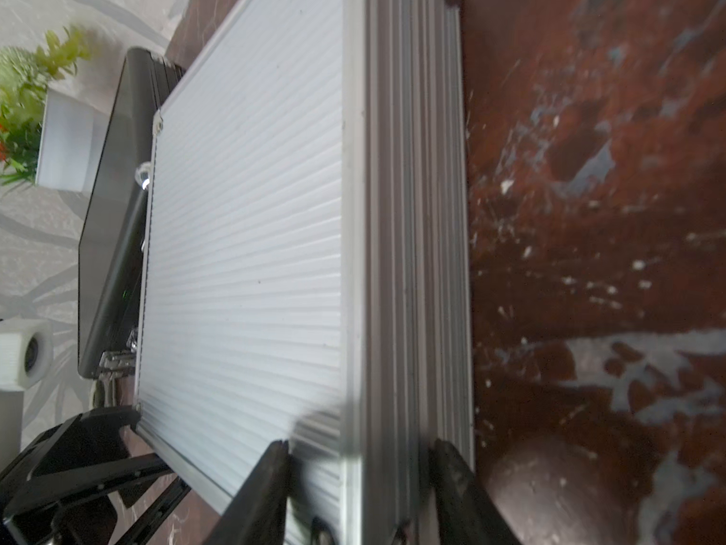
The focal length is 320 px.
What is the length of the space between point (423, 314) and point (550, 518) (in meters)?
0.074

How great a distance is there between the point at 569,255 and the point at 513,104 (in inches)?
2.26

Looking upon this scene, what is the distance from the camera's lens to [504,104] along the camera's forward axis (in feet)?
0.411

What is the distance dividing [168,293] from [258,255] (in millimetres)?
109

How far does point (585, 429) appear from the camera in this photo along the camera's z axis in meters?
0.100

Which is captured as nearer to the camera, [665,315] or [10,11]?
[665,315]

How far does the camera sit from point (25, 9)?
0.427 meters

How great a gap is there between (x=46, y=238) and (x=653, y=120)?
3.011ft

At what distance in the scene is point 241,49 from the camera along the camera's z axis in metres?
0.150

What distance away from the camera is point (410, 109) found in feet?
0.333

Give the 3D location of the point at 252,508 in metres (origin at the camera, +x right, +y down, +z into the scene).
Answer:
(-0.024, 0.047, 0.068)

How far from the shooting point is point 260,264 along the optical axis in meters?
0.123

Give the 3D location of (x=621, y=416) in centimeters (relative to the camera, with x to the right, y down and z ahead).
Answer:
(7.5, 3.9, 9.5)

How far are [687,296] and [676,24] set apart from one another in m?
0.073

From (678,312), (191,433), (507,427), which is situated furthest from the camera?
(191,433)

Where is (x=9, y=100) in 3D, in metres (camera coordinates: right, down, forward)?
(-0.449, -0.203, 0.398)

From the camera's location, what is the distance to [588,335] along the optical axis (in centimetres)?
10.1

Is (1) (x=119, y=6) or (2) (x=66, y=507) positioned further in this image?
(1) (x=119, y=6)

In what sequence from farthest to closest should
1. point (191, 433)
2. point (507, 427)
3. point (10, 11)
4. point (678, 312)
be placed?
point (10, 11) → point (191, 433) → point (507, 427) → point (678, 312)

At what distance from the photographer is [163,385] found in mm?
190

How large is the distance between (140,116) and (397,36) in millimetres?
261

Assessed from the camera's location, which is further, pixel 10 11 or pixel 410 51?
pixel 10 11

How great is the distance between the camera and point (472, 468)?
0.117m
